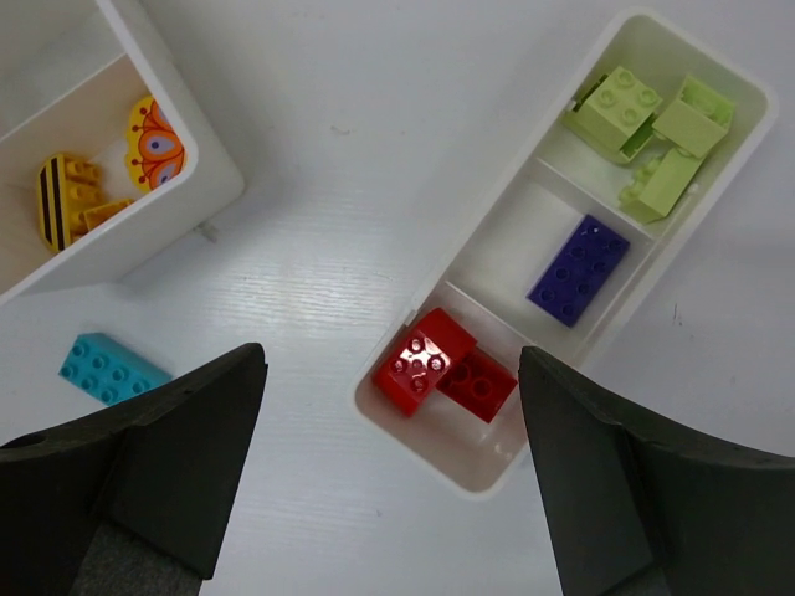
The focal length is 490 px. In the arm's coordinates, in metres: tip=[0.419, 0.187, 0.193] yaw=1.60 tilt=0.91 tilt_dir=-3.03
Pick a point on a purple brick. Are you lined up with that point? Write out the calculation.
Purple brick: pixel (594, 248)
Going straight down, the gripper lands at: (424, 335)
Gap right in the picture ≈ 0.103 m
Gap up in the picture ≈ 0.052 m
Picture right, in the arm's axes = (cos(yaw), sin(yaw)) = (cos(1.60), sin(1.60)) = (-0.029, 1.000)
Picture up, in the arm's axes = (-sin(yaw), cos(yaw)) = (-1.000, -0.029)
Move = gap right × picture right + gap up × picture up = 0.103 × (-0.029, 1.000) + 0.052 × (-1.000, -0.029) = (-0.055, 0.101) m
New position = tip + move = (0.419, 0.187) + (-0.055, 0.101) = (0.364, 0.288) m
Distance to move = √((-0.055)² + 0.101²) = 0.115 m
Lined up (within 0.02 m)? 0.115 ≥ 0.02, so no
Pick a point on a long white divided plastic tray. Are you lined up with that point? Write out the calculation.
Long white divided plastic tray: pixel (555, 180)
Going straight down, the gripper lands at: (424, 335)
Gap right in the picture ≈ 0.077 m
Gap up in the picture ≈ 0.091 m
Picture right, in the arm's axes = (cos(yaw), sin(yaw)) = (cos(1.60), sin(1.60)) = (-0.029, 1.000)
Picture up, in the arm's axes = (-sin(yaw), cos(yaw)) = (-1.000, -0.029)
Move = gap right × picture right + gap up × picture up = 0.077 × (-0.029, 1.000) + 0.091 × (-1.000, -0.029) = (-0.093, 0.074) m
New position = tip + move = (0.419, 0.187) + (-0.093, 0.074) = (0.326, 0.261) m
Distance to move = √((-0.093)² + 0.074²) = 0.119 m
Lined up (within 0.02 m)? 0.119 ≥ 0.02, so no
